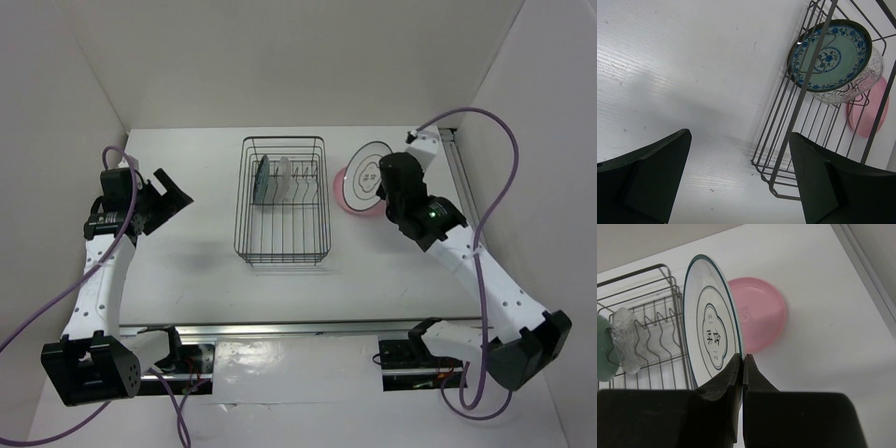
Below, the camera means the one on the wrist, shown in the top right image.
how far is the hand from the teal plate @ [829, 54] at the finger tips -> Something like 293 millimetres.
